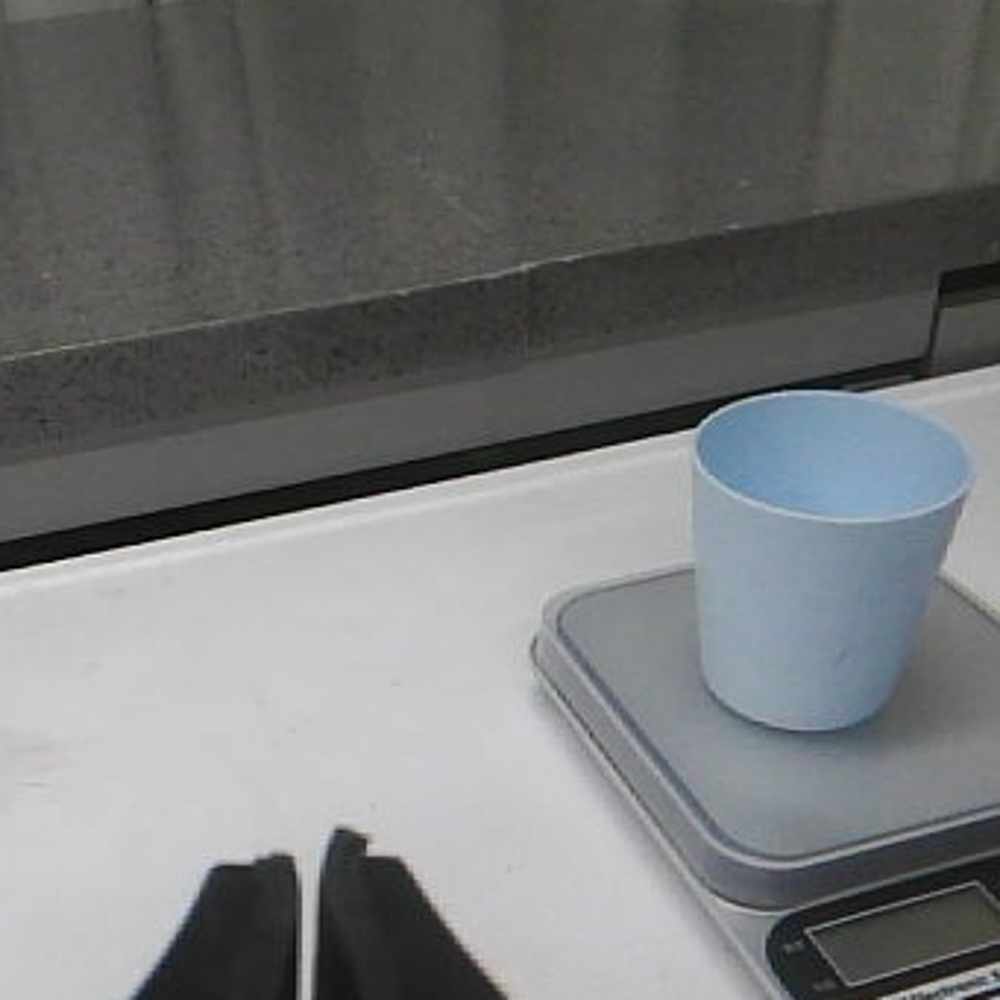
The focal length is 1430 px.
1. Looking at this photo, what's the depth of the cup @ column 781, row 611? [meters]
I'd estimate 0.407 meters.
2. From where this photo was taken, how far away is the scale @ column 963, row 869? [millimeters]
Roughly 408 millimeters.
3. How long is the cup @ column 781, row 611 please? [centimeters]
It's about 10.0 centimeters long.
